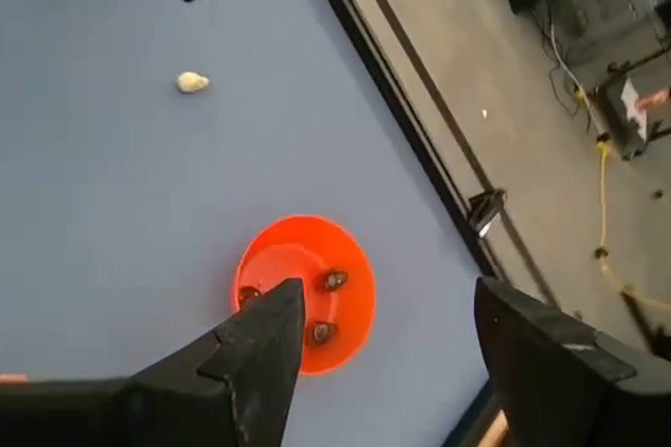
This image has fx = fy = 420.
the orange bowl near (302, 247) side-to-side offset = Left: 5.6 centimeters.
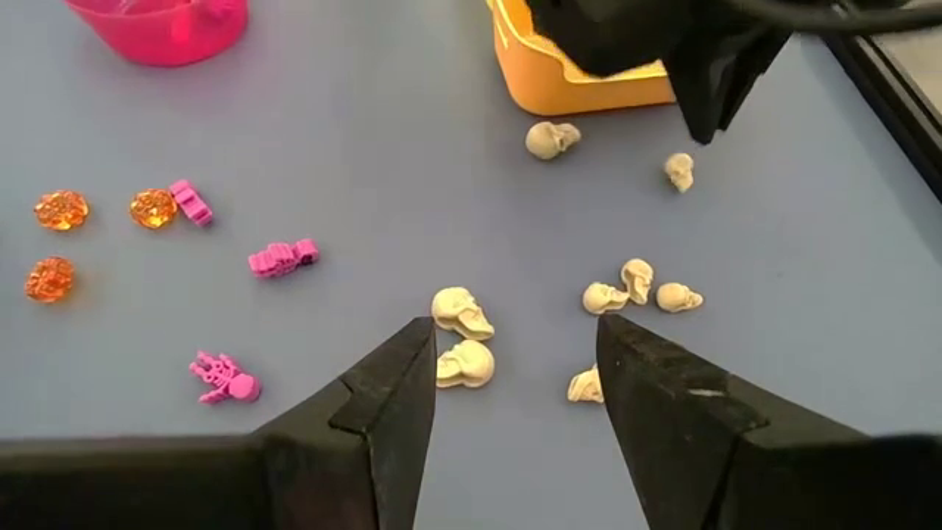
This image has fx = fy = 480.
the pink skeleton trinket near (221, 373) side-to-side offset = Left: 12.7 centimeters.
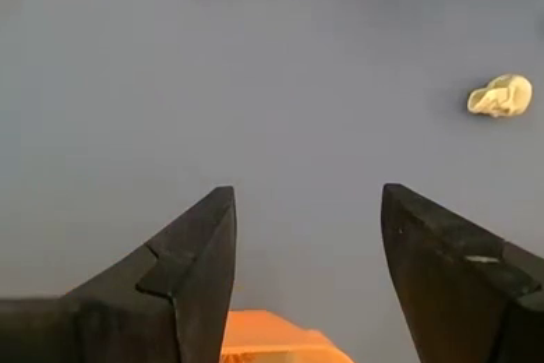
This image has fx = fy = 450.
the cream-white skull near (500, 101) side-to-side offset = Right: 11.2 centimeters.
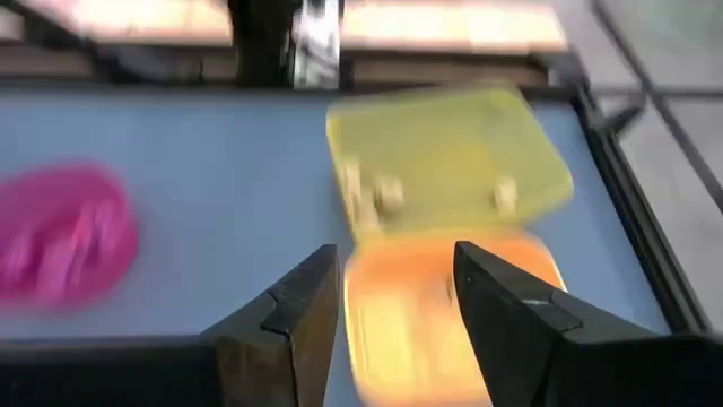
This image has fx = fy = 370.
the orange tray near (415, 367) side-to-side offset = Right: 3.1 centimeters.
